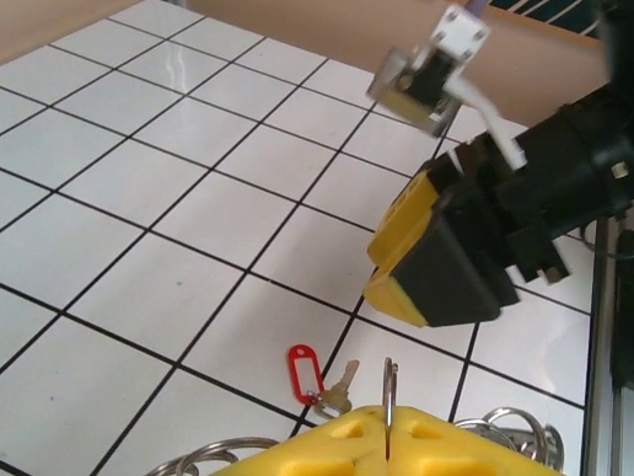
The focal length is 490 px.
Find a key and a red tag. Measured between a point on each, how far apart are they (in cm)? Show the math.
Key: at (333, 399), depth ≈ 35.3 cm
Red tag: at (302, 362), depth ≈ 37.0 cm
Gap in the image plane ≈ 3.4 cm
Depth gap = 37.0 − 35.3 = 1.7 cm
Straight-line distance = √(gap in the image plane² + depth gap²) = √(3.4² + 1.7²) = 3.8 cm
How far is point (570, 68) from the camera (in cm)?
65.1
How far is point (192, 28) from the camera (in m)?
0.688
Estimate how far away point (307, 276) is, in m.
0.427
